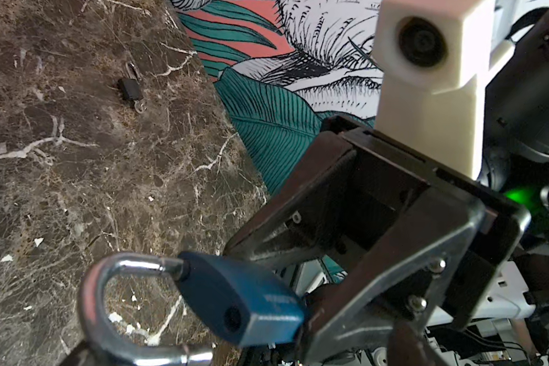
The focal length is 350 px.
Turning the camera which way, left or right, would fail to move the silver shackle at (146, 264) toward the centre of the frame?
Right.
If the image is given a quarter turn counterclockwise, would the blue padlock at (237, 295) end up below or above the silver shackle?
Above.
